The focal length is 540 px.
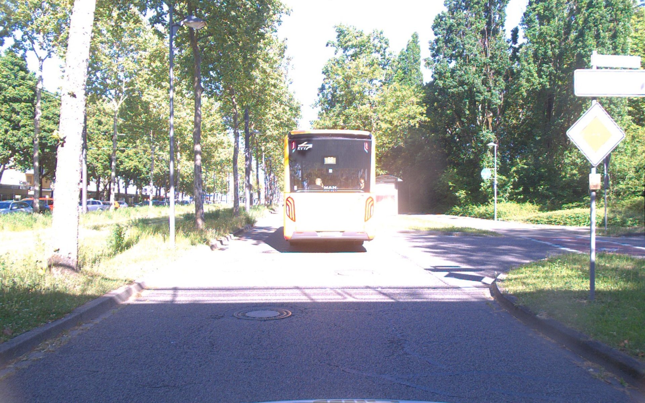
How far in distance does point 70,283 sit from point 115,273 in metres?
1.47

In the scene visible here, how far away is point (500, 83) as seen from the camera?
116 feet

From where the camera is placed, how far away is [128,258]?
11.8 m

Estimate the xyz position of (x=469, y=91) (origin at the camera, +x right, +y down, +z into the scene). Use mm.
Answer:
(10009, -7237, 38422)

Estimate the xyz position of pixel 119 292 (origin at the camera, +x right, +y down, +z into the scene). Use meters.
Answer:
(-3.10, 1.34, 8.08)

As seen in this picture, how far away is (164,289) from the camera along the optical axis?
9.10 metres

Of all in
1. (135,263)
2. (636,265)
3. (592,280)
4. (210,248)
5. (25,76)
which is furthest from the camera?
(25,76)

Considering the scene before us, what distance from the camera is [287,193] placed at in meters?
14.4

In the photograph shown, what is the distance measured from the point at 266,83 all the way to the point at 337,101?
12850 mm

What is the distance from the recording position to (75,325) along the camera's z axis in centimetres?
635

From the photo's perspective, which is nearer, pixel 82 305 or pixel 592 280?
pixel 82 305

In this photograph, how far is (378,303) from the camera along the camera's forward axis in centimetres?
799

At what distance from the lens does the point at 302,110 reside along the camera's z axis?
56294 millimetres

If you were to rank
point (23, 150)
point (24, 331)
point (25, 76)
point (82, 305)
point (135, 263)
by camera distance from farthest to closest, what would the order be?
point (25, 76) → point (23, 150) → point (135, 263) → point (82, 305) → point (24, 331)

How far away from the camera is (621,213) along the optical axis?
27.2m

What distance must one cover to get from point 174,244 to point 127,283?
6436mm

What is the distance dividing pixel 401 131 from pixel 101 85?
82.0 ft

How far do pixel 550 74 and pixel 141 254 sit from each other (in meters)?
29.4

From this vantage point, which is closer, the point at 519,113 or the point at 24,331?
the point at 24,331

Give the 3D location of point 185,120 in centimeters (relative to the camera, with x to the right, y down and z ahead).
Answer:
(-1464, -763, 5601)

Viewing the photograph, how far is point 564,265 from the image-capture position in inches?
401

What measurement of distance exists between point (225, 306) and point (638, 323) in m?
5.14

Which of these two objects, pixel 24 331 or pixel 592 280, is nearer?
pixel 24 331
